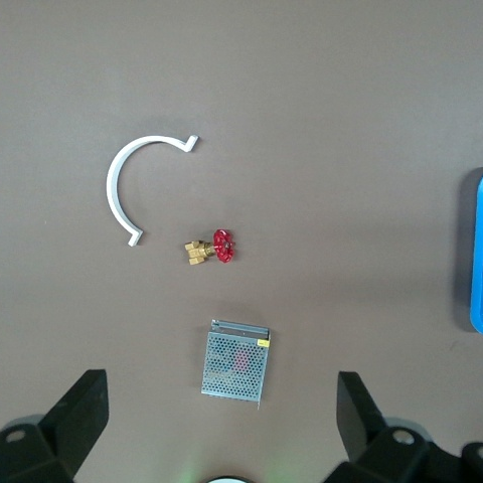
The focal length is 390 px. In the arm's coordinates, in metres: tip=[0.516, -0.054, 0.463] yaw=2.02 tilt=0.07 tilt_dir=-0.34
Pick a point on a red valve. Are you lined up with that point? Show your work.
Red valve: at (224, 246)
Going straight down, the gripper lands at: (255, 244)
Error right in the image: about -0.044 m
Error up in the image: about 0.003 m
Image right, in the arm's axes = (cos(yaw), sin(yaw)) = (cos(2.02), sin(2.02)) = (-0.434, 0.901)
Image up, in the arm's axes = (-sin(yaw), cos(yaw)) = (-0.901, -0.434)
Move = error right * image right + error up * image up = -0.044 * (-0.434, 0.901) + 0.003 * (-0.901, -0.434) = (0.016, -0.041) m
New position = tip + move = (0.516, -0.054) + (0.016, -0.041) = (0.532, -0.095) m
Length of the move = sqrt(0.016^2 + (-0.041)^2) = 0.044 m
Lined up (within 0.02 m)? 0.044 >= 0.02, so no
